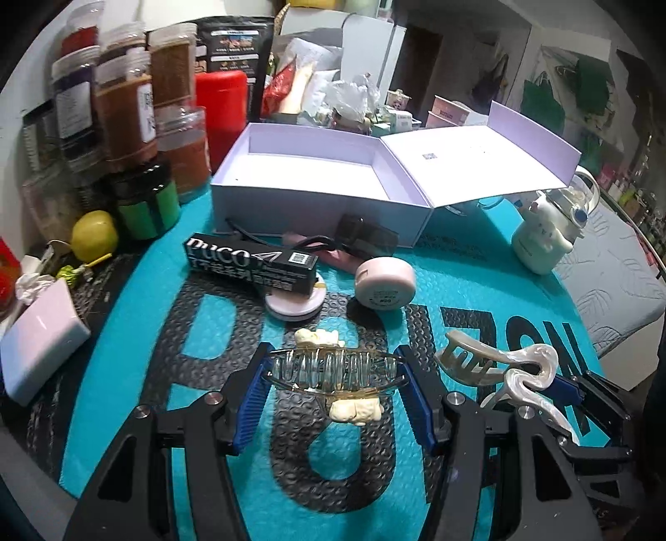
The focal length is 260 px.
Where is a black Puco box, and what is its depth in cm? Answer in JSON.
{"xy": [278, 267], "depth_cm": 18.0}
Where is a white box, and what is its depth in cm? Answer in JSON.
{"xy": [283, 177], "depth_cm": 33.2}
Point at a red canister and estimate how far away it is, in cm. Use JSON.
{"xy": [220, 90], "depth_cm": 24.1}
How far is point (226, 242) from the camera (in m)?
0.19
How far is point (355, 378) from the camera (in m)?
0.10
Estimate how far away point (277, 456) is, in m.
0.13
